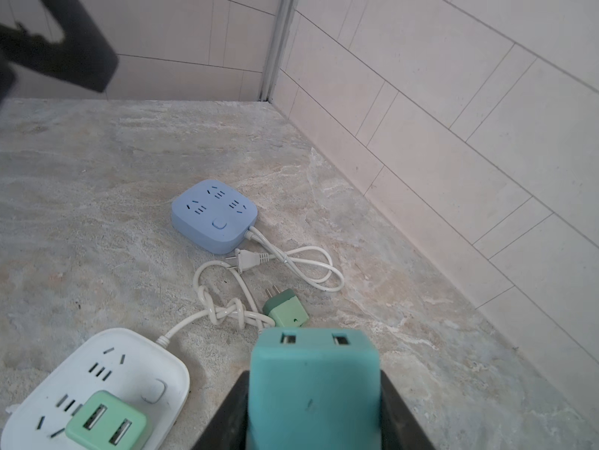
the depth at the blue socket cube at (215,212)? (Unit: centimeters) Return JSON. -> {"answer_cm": 35.6}
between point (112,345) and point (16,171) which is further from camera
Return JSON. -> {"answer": "point (16,171)"}
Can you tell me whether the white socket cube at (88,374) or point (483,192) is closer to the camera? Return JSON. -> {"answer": "white socket cube at (88,374)"}
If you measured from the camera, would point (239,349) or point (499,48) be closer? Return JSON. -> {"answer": "point (239,349)"}
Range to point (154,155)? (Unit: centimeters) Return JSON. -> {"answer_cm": 42.8}
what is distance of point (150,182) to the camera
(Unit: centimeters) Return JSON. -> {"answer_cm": 39.0}
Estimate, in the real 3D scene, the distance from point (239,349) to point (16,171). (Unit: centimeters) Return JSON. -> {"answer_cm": 34.4}
